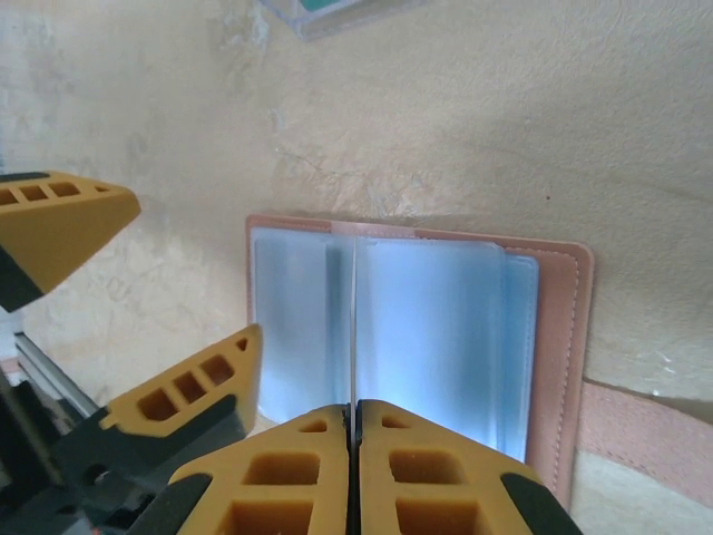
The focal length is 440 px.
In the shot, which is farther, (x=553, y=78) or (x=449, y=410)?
(x=449, y=410)

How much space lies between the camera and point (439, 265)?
14.7cm

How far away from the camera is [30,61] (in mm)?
435

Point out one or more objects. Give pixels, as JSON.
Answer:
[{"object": "thin sheet", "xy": [353, 323]}]

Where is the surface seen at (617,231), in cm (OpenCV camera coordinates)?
(7.2, -0.9, 11.9)

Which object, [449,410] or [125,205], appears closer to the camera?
[449,410]

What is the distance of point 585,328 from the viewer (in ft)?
0.411

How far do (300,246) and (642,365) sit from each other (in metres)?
0.129

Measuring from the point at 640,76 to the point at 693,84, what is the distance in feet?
0.038

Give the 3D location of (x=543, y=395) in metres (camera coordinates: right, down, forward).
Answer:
(0.059, 0.040, 0.135)

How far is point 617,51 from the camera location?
0.373ft

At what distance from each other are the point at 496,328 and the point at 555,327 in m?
0.017

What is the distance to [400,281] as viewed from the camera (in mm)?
160

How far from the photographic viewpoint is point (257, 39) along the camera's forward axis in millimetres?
206

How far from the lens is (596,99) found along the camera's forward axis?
0.388 feet

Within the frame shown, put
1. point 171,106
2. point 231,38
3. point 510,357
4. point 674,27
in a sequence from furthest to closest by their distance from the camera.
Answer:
point 171,106 → point 231,38 → point 510,357 → point 674,27

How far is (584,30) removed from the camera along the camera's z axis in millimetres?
118

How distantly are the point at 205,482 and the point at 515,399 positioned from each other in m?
0.104
